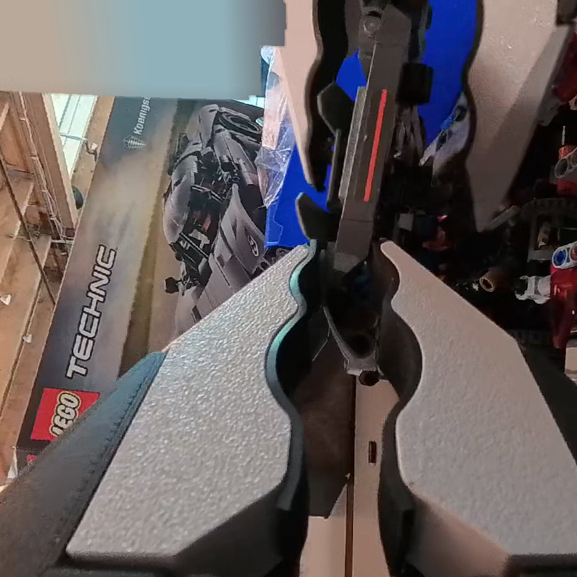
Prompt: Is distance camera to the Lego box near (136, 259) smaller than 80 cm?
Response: Yes

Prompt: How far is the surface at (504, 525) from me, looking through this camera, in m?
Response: 0.062 m

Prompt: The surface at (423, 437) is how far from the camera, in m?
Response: 0.076 m

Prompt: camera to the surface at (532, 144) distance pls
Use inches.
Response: 7.7 in

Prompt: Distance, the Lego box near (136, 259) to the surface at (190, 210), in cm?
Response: 7.1 cm

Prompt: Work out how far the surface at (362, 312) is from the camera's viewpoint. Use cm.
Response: 13.1 cm

